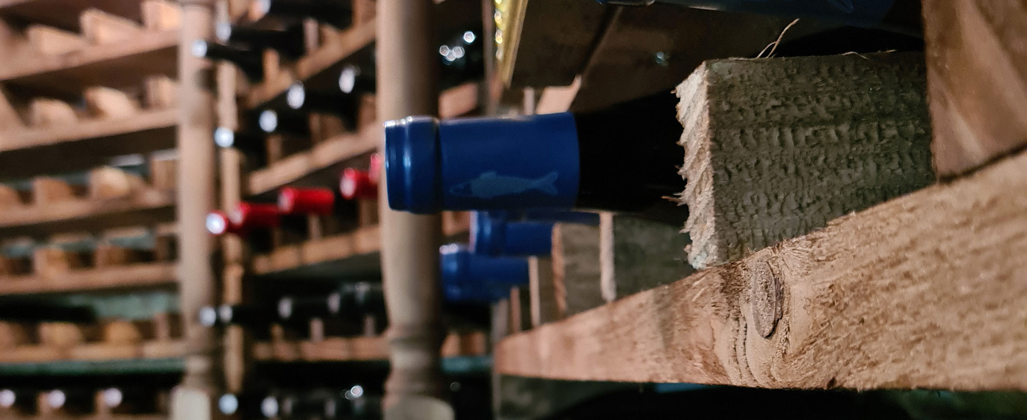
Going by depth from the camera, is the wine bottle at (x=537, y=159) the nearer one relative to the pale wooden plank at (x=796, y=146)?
no
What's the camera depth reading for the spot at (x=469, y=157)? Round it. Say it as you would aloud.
thirty centimetres
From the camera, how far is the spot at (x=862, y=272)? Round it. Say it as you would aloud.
nineteen centimetres
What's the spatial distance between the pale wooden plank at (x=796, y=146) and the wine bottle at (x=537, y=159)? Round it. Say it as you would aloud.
nine centimetres
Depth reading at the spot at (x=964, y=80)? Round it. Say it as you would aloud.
eighteen centimetres
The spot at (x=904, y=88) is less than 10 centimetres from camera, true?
no
